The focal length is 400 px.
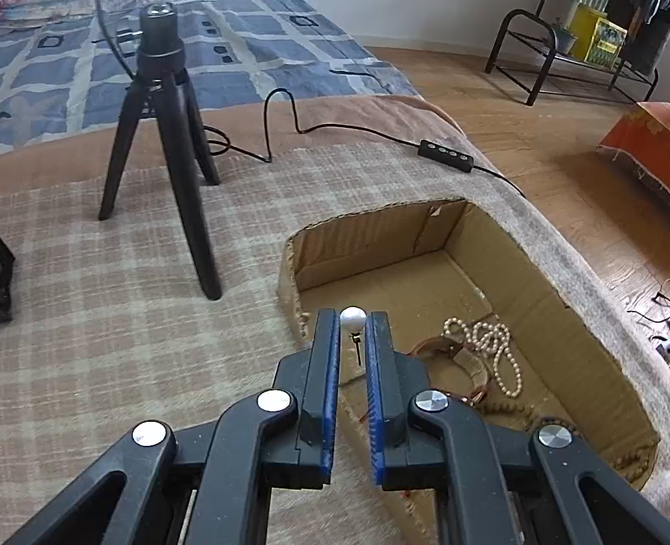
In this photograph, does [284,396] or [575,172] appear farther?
[575,172]

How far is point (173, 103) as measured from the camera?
0.725 ft

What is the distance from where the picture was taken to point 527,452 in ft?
0.224

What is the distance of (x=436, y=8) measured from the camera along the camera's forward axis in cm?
154.8

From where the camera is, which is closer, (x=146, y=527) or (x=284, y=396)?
(x=146, y=527)

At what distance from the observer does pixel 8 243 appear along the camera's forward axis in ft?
0.884

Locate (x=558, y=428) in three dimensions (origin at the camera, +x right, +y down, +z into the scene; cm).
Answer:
(4.4, 3.3, 6.7)

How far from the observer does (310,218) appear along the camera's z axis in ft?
1.170

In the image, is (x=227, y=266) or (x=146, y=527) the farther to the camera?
(x=227, y=266)

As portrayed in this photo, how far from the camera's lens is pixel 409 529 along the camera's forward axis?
0.175 meters

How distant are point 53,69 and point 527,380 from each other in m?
0.780

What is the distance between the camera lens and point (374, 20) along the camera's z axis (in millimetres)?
1511

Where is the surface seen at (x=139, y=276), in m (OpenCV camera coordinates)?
(-0.152, 0.006, 0.286)

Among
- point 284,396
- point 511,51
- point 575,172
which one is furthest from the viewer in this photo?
point 511,51

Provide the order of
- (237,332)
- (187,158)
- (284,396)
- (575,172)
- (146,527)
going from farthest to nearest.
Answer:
1. (575,172)
2. (237,332)
3. (187,158)
4. (284,396)
5. (146,527)

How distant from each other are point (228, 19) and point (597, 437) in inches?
37.01

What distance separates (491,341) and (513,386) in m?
0.041

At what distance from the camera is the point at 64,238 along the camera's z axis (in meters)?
0.289

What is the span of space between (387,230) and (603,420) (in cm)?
22.4

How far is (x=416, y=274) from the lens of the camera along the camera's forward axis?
327 mm

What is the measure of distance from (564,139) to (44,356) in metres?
1.723

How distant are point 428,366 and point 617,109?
2.600 m

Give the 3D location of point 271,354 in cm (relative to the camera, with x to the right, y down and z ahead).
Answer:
(-4.3, 5.7, 26.8)
